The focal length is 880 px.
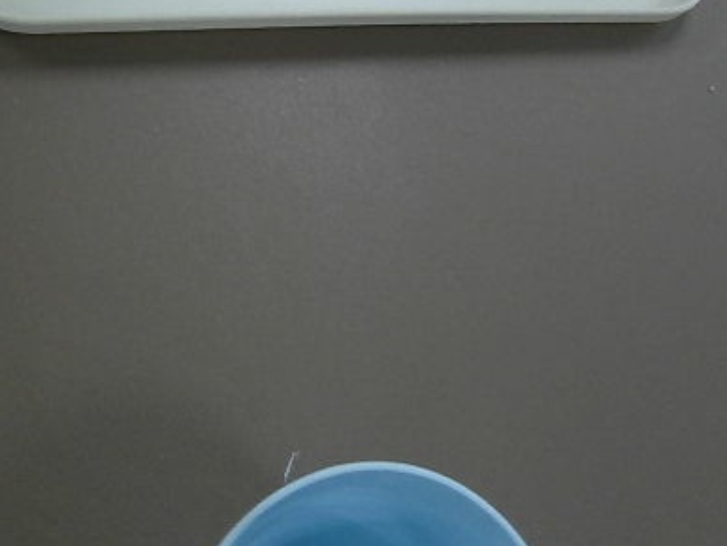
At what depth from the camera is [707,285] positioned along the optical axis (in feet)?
1.05

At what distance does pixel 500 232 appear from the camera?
11.95 inches

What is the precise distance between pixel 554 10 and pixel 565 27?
12 mm

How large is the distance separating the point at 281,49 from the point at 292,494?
178 mm

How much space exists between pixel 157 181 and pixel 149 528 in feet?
0.34

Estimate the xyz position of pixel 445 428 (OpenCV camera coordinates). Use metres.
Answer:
(0.025, 0.048, 0.273)

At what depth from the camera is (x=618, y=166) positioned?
1.080 ft

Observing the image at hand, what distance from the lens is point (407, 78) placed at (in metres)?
0.32

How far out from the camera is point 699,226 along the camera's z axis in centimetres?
33.0

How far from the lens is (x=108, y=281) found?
0.850 feet

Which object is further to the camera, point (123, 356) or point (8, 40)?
point (8, 40)

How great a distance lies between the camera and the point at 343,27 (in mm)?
316

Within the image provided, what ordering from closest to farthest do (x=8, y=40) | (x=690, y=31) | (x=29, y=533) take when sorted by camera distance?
(x=29, y=533) < (x=8, y=40) < (x=690, y=31)

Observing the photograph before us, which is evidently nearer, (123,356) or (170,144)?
(123,356)

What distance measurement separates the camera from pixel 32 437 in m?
0.24

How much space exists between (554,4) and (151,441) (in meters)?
0.23

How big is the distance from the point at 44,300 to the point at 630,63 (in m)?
0.24

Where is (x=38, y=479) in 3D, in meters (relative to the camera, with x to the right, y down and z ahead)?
(-0.086, 0.055, 0.236)

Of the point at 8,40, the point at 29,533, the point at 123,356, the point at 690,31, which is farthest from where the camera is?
the point at 690,31

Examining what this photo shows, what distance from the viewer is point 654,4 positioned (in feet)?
1.19

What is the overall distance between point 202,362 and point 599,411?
0.428 feet

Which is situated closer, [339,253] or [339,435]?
[339,435]

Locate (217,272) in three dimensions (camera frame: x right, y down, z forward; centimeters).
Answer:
(-4.5, 0.0, 26.9)
